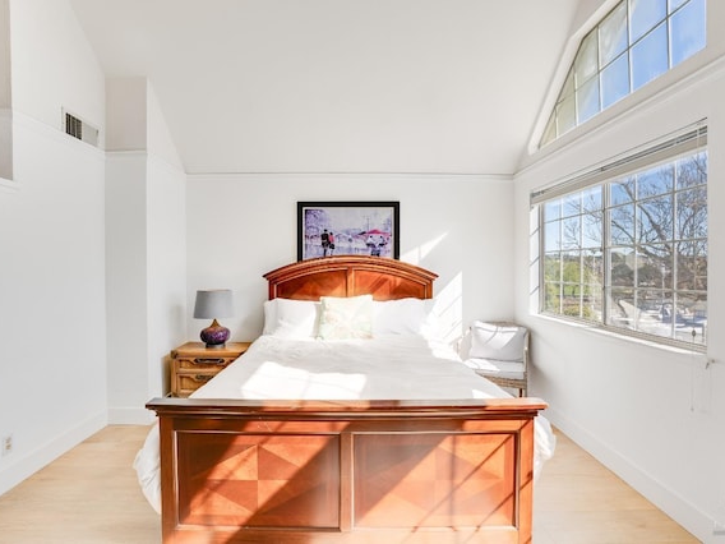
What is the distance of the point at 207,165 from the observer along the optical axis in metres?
4.41

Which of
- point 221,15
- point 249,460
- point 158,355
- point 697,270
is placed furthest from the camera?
point 158,355

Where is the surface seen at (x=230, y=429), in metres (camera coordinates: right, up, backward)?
(-0.59, -0.70, -2.00)

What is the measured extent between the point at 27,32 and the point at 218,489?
3.08 meters

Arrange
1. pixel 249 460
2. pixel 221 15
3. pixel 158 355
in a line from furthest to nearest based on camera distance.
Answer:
pixel 158 355 > pixel 221 15 > pixel 249 460

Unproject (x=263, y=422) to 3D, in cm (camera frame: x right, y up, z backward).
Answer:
(-44, -67, -199)

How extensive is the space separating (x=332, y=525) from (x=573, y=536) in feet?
3.98

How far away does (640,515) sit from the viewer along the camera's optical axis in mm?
2446

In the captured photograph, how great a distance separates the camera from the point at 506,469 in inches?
80.2

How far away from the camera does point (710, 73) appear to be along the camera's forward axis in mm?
2173

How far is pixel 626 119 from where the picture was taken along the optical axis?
2.80m

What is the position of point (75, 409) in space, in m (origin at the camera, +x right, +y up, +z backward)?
(-2.13, -1.02, -3.29)

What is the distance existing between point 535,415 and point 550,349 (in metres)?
1.95

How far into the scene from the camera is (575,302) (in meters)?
3.67

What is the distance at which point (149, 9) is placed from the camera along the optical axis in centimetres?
326

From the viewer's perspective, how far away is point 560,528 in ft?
7.62

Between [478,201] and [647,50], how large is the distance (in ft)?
6.61

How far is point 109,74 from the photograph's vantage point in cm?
364

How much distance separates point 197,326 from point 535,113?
3.76 meters

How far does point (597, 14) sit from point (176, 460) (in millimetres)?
3742

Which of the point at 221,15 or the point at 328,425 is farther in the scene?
the point at 221,15

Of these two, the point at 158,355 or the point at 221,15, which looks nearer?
the point at 221,15
